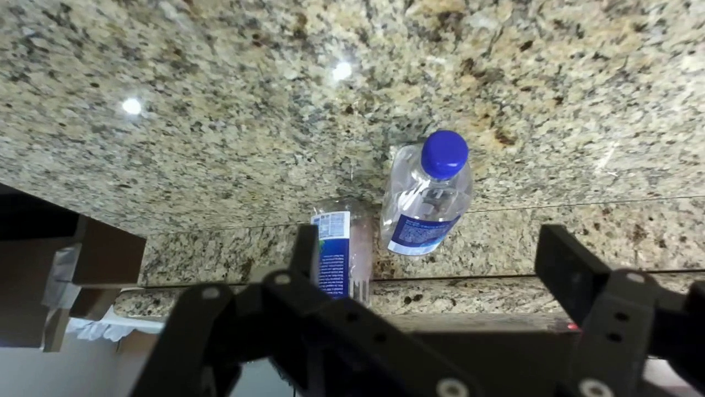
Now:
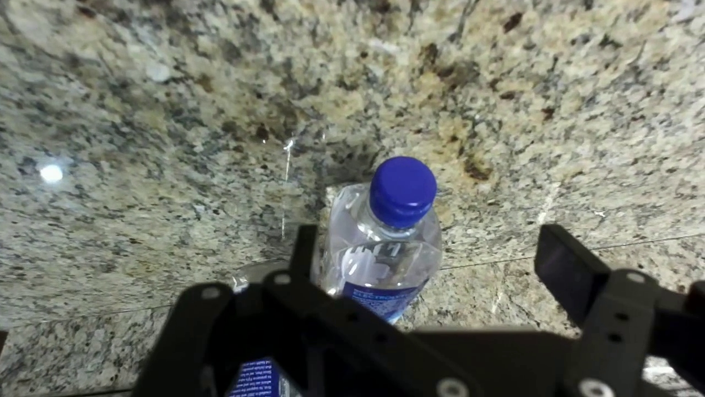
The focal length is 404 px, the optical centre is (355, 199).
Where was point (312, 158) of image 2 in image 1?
[382, 126]
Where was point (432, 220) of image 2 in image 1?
[466, 175]
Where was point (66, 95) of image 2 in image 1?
[232, 86]
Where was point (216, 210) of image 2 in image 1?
[309, 159]
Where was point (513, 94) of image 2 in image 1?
[529, 88]
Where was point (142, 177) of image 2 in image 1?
[265, 135]
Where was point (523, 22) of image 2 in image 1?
[533, 46]
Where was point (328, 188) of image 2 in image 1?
[391, 147]
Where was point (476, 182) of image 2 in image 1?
[504, 146]
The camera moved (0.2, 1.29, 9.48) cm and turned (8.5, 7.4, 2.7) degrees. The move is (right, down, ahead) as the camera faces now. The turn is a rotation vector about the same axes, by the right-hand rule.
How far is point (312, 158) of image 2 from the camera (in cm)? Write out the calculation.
Match in image 1: (382, 126)
Lens distortion: small
Corrected for the turn = (382, 126) rotated by (-8.5, -7.4, -2.7) degrees = (328, 187)
Shift in y = 187 − 158 = 29 px
Pixels from centre = 187 − 199 = -12 px
Depth = (focal length × move down − pixels from centre × move ahead) ÷ shift = (404 × 1.29 − (-12) × 9.48) ÷ 29 = (521.16 − (-113.76)) ÷ 29 = 634.92 ÷ 29 = 21.9 cm
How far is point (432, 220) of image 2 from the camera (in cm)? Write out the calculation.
Match in image 1: (466, 175)
Lens distortion: small
Corrected for the turn = (466, 175) rotated by (-8.5, -7.4, -2.7) degrees = (412, 231)
Shift in x = 412 − 432 = -20 px
Pixels from centre = 412 − 355 = 57 px
Depth = (focal length × move right − pixels from centre × move ahead) ÷ shift = (404 × 0.2 − 57 × 9.48) ÷ (-20) = (80.8 − 540.36) ÷ (-20) = -459.56 ÷ (-20) = 23.0 cm
